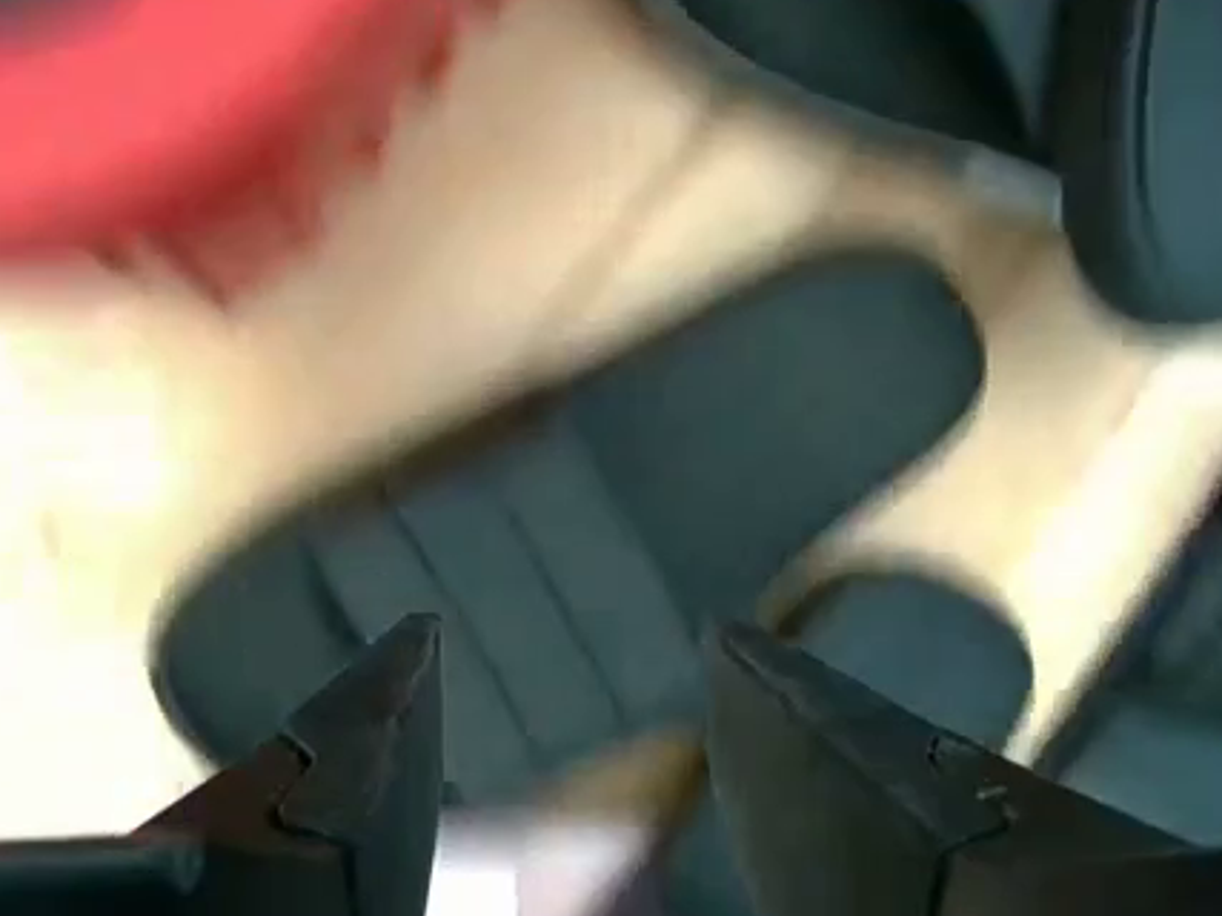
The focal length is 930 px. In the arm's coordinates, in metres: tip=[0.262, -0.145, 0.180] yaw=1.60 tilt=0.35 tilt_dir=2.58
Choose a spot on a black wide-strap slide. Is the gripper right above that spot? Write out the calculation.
Black wide-strap slide: at (1100, 70)
Going straight down, the gripper lands at: (426, 524)
Error right in the image ≈ 0.186 m
Error up in the image ≈ 0.124 m
Image right, in the arm's axes = (cos(yaw), sin(yaw)) = (cos(1.60), sin(1.60)) = (-0.029, 1.000)
Image up, in the arm's axes = (-sin(yaw), cos(yaw)) = (-1.000, -0.029)
Move = error right × image right + error up × image up = 0.186 × (-0.029, 1.000) + 0.124 × (-1.000, -0.029) = (-0.129, 0.182) m
Target = tip + move = (0.262, -0.145) + (-0.129, 0.182) = (0.133, 0.037) m
Length of the move = √((-0.129)² + 0.182²) = 0.223 m
Lined up (within 0.02 m)? 0.223 ≥ 0.02, so no
